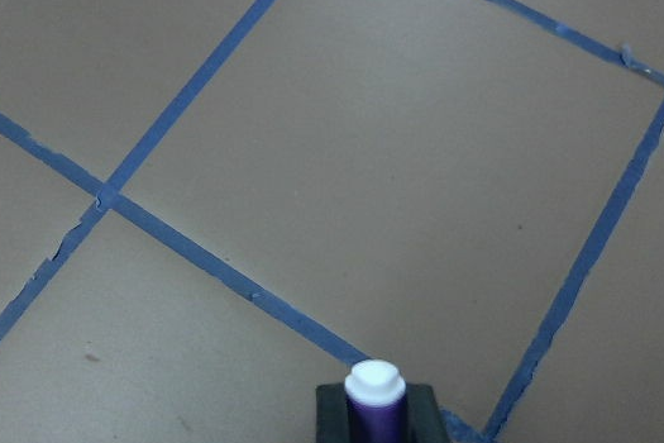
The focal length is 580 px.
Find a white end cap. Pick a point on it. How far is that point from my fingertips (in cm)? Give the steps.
Where the fingertips would meet: at (373, 421), depth ≈ 16.0 cm
White end cap: at (373, 385), depth ≈ 14.3 cm
Forward = object depth - fingertip depth = 14.3 - 16.0 = -1.7 cm
Right of the fingertips ≈ -0.1 cm
Down from the fingertips ≈ -1.5 cm
Distance = sqrt(forward^2 + right^2 + down^2) = sqrt((-1.7)^2 + (-0.1)^2 + (-1.5)^2) = 2.3 cm
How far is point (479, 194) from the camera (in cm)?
33.1
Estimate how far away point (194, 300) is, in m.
0.31
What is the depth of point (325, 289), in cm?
31.5
